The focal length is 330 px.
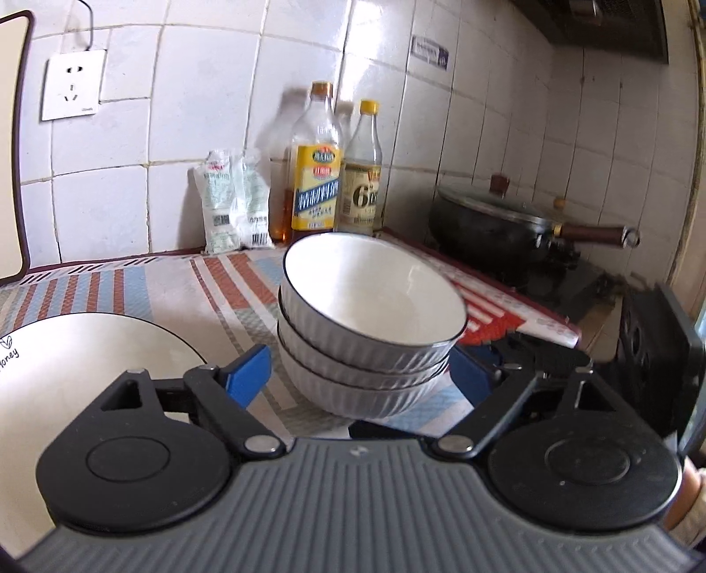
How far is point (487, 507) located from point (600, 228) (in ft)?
1.694

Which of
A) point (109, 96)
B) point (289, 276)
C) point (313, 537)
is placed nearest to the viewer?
point (313, 537)

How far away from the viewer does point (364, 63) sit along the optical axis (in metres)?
0.505

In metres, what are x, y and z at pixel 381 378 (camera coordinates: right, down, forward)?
(0.013, 0.056, 0.167)

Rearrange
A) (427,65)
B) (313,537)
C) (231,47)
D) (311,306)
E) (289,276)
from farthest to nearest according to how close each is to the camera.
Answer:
(427,65)
(231,47)
(289,276)
(311,306)
(313,537)

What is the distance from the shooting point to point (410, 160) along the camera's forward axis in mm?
669

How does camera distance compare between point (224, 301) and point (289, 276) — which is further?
point (224, 301)

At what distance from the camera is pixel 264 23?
374mm

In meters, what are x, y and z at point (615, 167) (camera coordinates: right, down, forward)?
(0.888, -0.359, 0.822)

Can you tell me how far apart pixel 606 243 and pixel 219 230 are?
22.58 inches

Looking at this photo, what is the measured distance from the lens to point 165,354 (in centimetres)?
18.8

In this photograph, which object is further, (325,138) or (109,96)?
(325,138)

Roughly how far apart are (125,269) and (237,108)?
0.277 m

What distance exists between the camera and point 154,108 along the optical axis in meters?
0.345

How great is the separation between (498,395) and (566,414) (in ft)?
0.065

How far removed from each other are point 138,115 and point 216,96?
0.117 metres

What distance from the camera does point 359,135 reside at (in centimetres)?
52.3

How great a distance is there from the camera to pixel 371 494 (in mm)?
47

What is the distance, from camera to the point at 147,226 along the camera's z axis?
1.342 ft

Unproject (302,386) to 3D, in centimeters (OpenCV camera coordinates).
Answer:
(-3.2, 6.8, 18.8)

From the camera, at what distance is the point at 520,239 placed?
52.4 centimetres

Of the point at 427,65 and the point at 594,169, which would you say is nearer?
the point at 427,65

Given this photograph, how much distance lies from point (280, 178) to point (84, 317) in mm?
383
